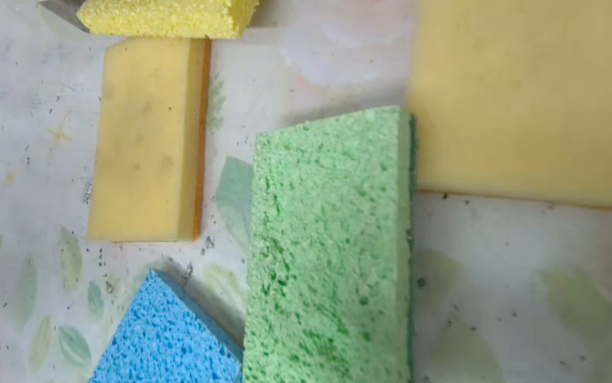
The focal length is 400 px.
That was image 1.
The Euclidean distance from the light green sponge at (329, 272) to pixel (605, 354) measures 9 centimetres.
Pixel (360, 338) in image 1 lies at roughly 14 centimetres from the camera.
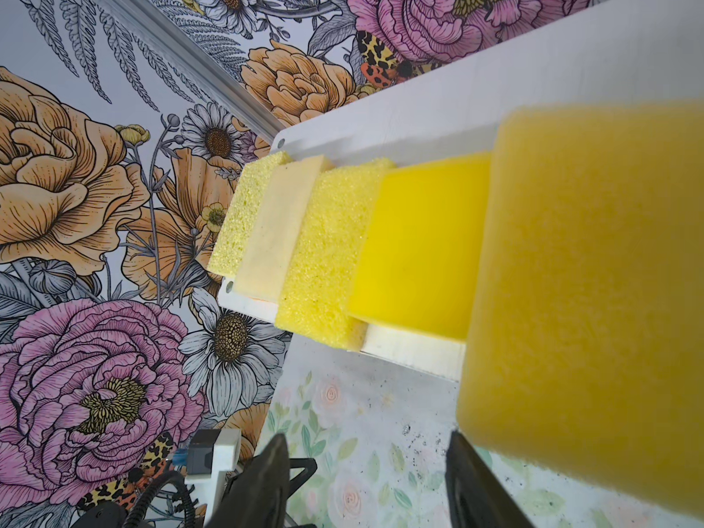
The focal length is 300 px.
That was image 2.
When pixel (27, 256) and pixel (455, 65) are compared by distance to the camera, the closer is pixel (455, 65).
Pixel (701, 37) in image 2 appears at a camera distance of 12 centimetres.
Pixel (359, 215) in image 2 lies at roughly 19 centimetres from the camera.
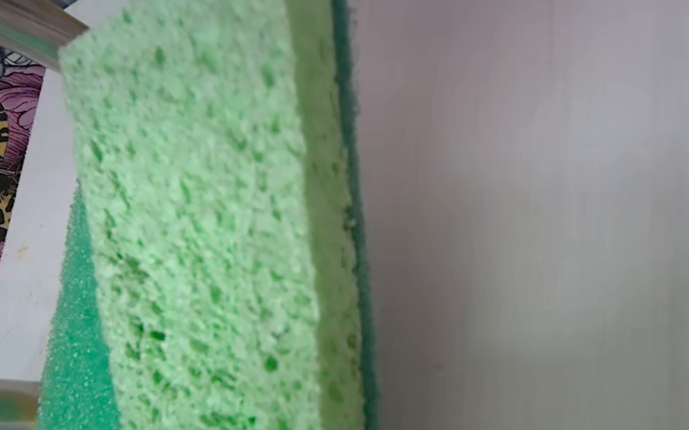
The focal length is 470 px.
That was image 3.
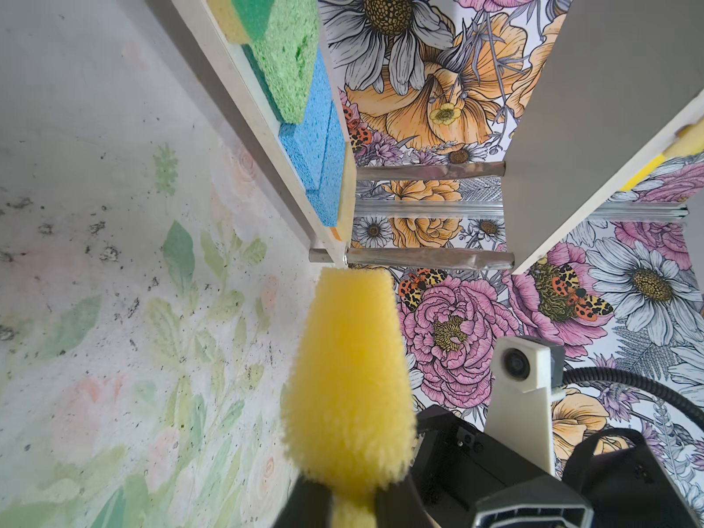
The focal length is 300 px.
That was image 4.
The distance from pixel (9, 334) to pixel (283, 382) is 34 centimetres.
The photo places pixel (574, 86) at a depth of 29 centimetres.
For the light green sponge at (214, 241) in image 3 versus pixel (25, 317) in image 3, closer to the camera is the light green sponge at (214, 241) in image 3.
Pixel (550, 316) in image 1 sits 15 centimetres from the camera.
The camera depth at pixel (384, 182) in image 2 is 19 centimetres.
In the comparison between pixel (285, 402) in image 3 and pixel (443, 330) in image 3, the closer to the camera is pixel (285, 402) in image 3.
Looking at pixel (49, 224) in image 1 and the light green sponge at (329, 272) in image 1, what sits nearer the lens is the light green sponge at (329, 272) in image 1.
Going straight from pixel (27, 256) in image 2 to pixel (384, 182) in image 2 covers 57 centimetres.
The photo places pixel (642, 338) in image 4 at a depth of 76 centimetres.
